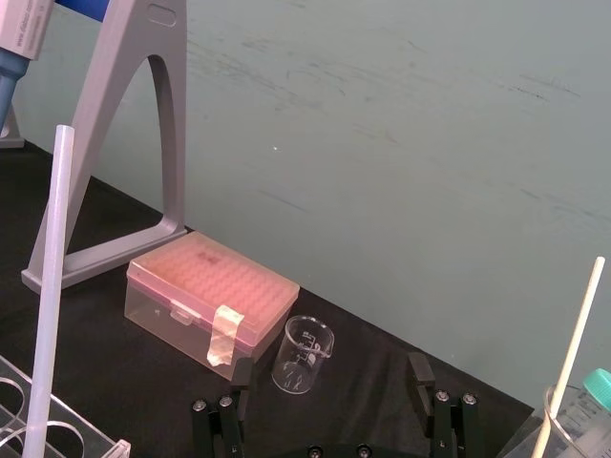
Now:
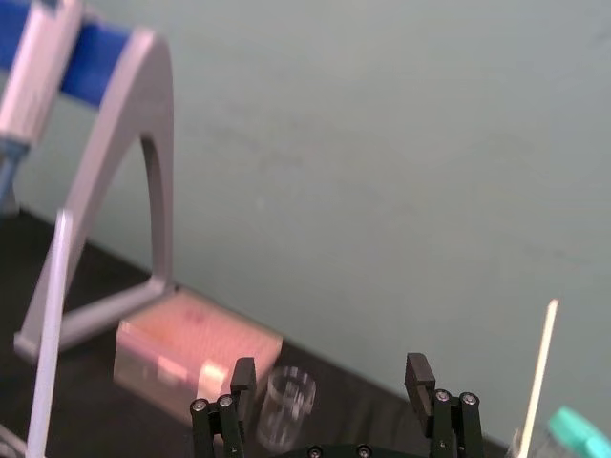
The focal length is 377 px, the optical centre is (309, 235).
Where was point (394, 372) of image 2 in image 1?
[404, 325]
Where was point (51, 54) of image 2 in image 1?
out of view
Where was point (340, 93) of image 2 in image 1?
[366, 27]
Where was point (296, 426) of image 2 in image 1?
[312, 372]
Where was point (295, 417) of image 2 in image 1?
[311, 364]
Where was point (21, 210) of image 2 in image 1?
[25, 143]
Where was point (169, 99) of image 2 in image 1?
[181, 14]
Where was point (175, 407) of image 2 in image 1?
[188, 347]
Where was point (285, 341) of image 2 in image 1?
[303, 287]
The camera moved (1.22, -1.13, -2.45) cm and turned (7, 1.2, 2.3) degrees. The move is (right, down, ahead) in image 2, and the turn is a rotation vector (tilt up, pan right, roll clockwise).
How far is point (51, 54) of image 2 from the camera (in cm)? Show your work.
Same point in image 1: out of view, so can't triangulate
Depth ≈ 29.6 cm
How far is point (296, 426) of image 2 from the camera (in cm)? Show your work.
Same point in image 1: (312, 372)
Lens distortion: small
Without the rotation = (312, 372) rotated by (-7, -1.2, -2.3) degrees = (311, 427)
Shift in x = 311 − 296 = 15 px
Pixels from centre = 311 − 309 = 2 px
Depth = (focal length × move right − pixels from centre × move ahead) / shift = (377 × 1.22 − 2 × (-2.45)) / 15 = (459.94 − (-4.9)) / 15 = 464.84 / 15 = 31.0 cm
